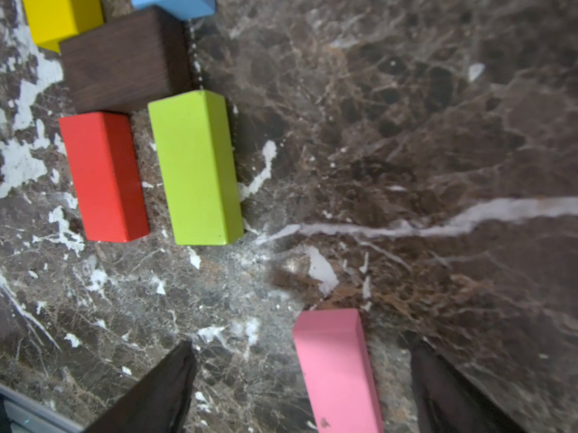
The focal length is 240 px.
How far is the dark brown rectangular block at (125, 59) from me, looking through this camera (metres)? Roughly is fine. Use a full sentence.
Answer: The range from the camera to the dark brown rectangular block at (125, 59) is 0.11 metres.
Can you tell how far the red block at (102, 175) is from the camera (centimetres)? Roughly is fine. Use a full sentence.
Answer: Looking through the camera, the red block at (102, 175) is about 13 centimetres away.
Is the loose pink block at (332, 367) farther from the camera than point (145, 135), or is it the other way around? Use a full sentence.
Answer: For the loose pink block at (332, 367) versus point (145, 135), the deeper object is point (145, 135).
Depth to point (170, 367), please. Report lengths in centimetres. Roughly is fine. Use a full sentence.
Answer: Seen from the camera, point (170, 367) lies at a depth of 8 centimetres.
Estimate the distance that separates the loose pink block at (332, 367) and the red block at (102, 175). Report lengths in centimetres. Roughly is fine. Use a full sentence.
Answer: The 3D distance between the loose pink block at (332, 367) and the red block at (102, 175) comes to 14 centimetres.
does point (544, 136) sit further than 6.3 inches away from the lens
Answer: no
